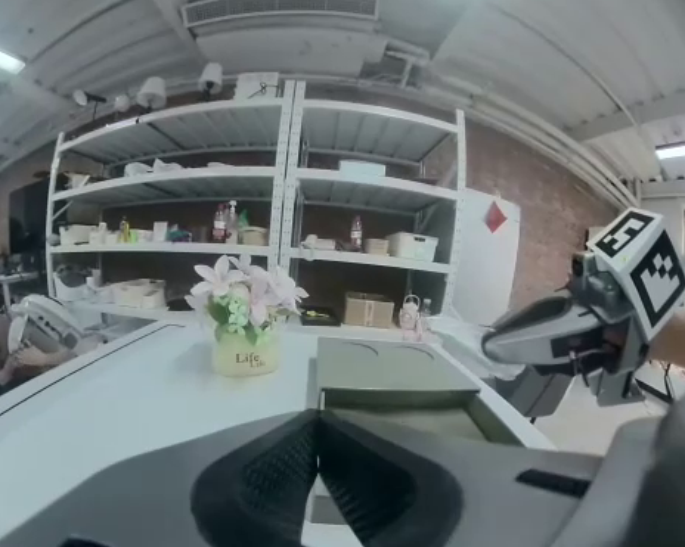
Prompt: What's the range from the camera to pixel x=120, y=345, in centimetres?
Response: 32.0 cm

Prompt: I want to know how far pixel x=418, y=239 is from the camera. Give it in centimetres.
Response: 129.4 cm

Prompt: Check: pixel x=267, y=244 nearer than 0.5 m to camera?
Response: nope

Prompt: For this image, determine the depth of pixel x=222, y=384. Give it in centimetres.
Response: 28.8 cm

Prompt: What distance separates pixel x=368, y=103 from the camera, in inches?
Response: 70.4 in

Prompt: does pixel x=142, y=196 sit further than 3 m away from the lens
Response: nope

